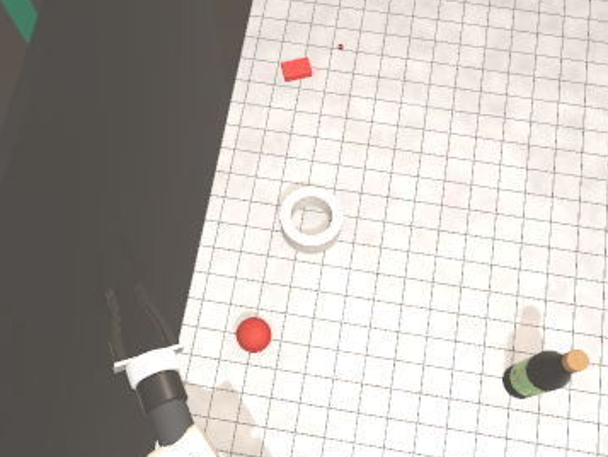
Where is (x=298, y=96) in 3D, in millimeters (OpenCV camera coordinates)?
(-11, -258, 1281)

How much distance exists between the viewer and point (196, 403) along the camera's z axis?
41.89 inches

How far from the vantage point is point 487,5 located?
1362 millimetres

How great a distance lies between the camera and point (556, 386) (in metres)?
0.940

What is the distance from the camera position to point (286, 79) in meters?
1.282

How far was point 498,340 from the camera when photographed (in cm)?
111.4

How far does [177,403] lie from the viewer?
76.4cm

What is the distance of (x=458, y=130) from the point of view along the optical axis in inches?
49.58

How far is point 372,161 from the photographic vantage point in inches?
48.55

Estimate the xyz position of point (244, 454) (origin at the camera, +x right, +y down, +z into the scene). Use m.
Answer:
(-0.100, 0.379, 1.035)

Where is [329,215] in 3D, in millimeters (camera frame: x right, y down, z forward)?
(47, -22, 1183)

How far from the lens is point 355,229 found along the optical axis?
1.183m
